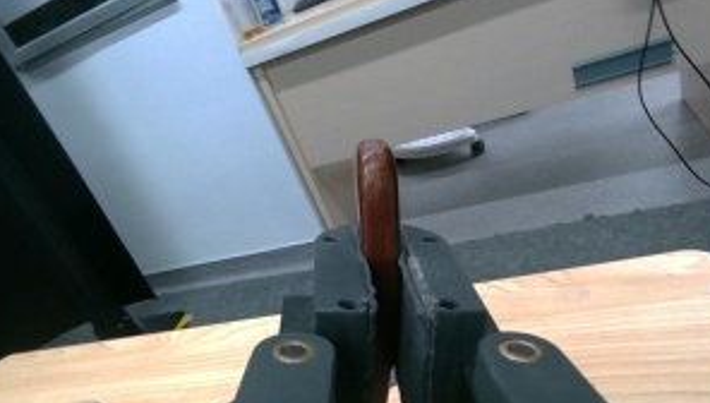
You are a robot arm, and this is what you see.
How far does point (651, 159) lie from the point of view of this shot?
It's roughly 1.57 m from the lens.

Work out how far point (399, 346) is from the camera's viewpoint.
The depth is 0.09 m.

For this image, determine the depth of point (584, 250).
Somewhere near 1.34 m.

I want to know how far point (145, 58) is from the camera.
Close to 1.53 m.

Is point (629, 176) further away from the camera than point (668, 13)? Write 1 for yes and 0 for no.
1

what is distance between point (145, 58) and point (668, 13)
approx 1.35 m

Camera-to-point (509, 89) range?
Maybe 1.39 m.

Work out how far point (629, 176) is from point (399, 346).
That's roughly 1.65 m.

